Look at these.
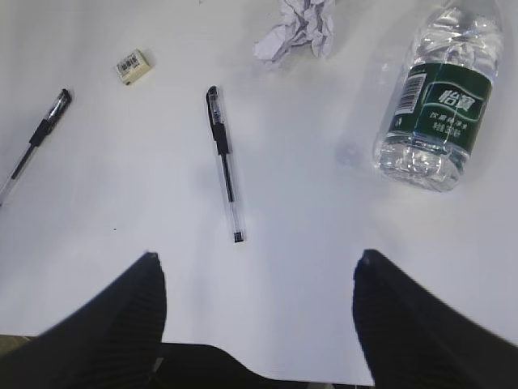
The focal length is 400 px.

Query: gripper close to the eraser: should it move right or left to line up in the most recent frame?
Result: left
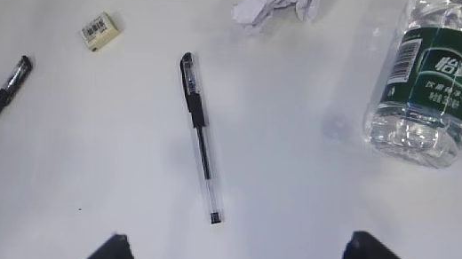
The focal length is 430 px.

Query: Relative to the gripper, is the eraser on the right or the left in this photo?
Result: left
